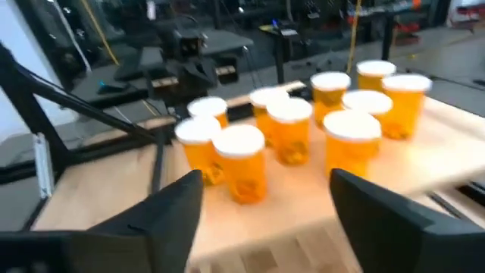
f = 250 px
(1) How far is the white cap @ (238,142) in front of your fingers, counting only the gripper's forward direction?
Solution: 10.9 cm.
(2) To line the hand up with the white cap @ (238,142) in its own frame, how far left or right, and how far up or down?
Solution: 1.9 cm left / 2.7 cm down.
